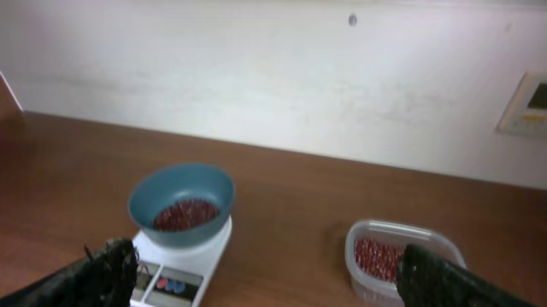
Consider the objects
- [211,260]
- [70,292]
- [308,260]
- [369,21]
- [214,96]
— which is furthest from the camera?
[214,96]

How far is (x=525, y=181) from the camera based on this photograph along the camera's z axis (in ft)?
2.11

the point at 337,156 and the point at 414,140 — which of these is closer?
the point at 414,140

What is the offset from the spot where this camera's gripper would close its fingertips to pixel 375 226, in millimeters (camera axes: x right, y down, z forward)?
(168, 83, 349)

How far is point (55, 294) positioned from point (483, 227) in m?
0.68

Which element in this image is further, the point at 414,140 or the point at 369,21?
the point at 414,140

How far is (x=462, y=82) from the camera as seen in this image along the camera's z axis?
57.0cm

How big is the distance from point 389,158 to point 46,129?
1.01 metres

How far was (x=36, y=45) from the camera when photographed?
80.3 centimetres

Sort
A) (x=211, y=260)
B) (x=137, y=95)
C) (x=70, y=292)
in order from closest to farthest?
(x=70, y=292), (x=211, y=260), (x=137, y=95)

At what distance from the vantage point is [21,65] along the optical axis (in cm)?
85.8

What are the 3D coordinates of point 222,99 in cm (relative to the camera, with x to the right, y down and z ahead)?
(-12.9, -14.3, 73.9)

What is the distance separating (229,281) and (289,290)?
0.09 meters

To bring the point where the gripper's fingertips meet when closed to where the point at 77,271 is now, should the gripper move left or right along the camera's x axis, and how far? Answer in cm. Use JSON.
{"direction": "left", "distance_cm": 4.8}

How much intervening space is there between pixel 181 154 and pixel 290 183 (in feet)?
1.00

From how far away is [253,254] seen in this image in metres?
0.48

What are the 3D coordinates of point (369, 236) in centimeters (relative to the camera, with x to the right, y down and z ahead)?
(16.0, 13.6, 45.0)

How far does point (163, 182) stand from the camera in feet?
1.67

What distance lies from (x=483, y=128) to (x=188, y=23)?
71.4 centimetres

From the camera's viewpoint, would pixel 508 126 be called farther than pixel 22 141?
No

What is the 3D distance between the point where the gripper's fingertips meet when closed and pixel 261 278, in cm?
38.3

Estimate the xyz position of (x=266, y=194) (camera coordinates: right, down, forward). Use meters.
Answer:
(-0.011, 0.090, 0.612)

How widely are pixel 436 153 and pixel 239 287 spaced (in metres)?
0.55

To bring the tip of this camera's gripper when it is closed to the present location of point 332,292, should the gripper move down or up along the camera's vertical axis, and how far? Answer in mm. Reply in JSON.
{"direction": "down", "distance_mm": 180}

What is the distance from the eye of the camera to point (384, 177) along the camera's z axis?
668 millimetres

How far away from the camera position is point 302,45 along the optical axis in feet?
2.02

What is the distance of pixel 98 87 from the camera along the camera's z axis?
827 mm
